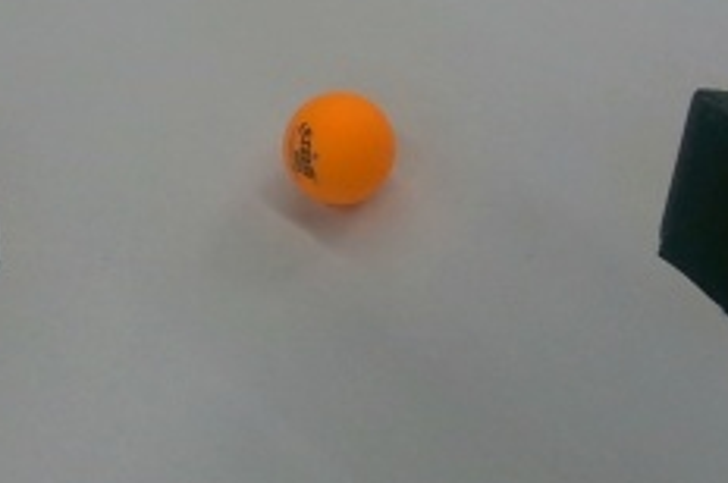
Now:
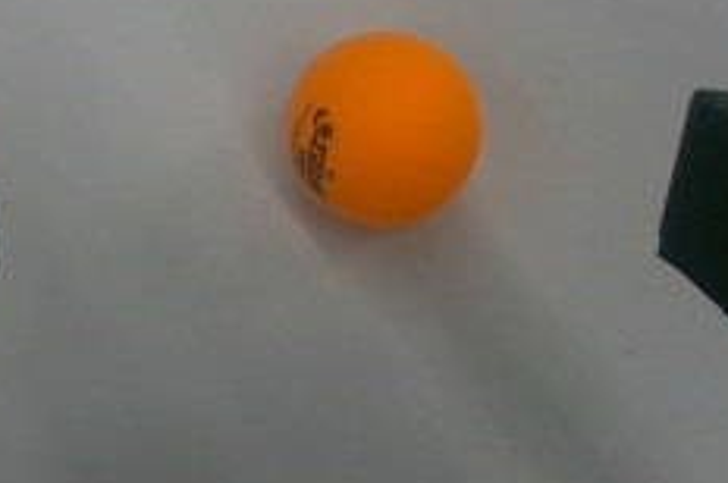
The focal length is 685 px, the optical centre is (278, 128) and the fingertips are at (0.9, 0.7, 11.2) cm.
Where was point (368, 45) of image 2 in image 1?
[328, 95]
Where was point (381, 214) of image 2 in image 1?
[348, 190]
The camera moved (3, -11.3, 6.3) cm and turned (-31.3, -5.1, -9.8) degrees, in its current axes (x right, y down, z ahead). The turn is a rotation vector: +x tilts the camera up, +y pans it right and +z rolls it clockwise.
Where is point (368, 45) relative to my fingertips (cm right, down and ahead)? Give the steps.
Match in image 1: (328, 95)
Lens distortion: small
Without the rotation = (328, 95) rotated by (31.3, 5.1, 9.8) degrees = (451, -318)
Shift in y = -318 − 45 = -363 px
Pixels from centre = -318 − 128 = -446 px
Depth = (focal length × move down − pixels from centre × move ahead) / shift = (685 × (-11.3) − (-446) × 6.3) / (-363) = (-7740.5 − (-2809.8)) / (-363) = -4930.7 / (-363) = 13.6 cm
Right of the camera = (x − centre x) × depth / focal length = (368 − 278) × 13.6 / 685 = 1.8 cm
Down from the camera = (y − centre y) × depth / focal length = (45 − 128) × 13.6 / 685 = -1.6 cm
Offset = (right, down, depth) − fingertips = (1.8, -1.6, 13.6) − (0.9, 0.7, 11.2) = (0.9, -2.3, 2.4) cm
Between the fingers? no
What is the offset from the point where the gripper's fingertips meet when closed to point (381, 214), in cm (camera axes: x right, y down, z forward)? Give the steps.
Match in image 1: (348, 190)
Lens distortion: small
Without the rotation = (348, 190) rotated by (31.3, 5.1, 9.8) degrees = (444, -189)
Shift in y = -189 − 214 = -403 px
Pixels from centre = -189 − 128 = -317 px
Depth = (focal length × move down − pixels from centre × move ahead) / shift = (685 × (-11.3) − (-317) × 6.3) / (-403) = (-7740.5 − (-1997.1)) / (-403) = -5743.4 / (-403) = 14.3 cm
Right of the camera = (x − centre x) × depth / focal length = (381 − 278) × 14.3 / 685 = 2.2 cm
Down from the camera = (y − centre y) × depth / focal length = (214 − 128) × 14.3 / 685 = 1.8 cm
Offset = (right, down, depth) − fingertips = (2.2, 1.8, 14.3) − (0.9, 0.7, 11.2) = (1.3, 1.1, 3.1) cm
Between the fingers? no
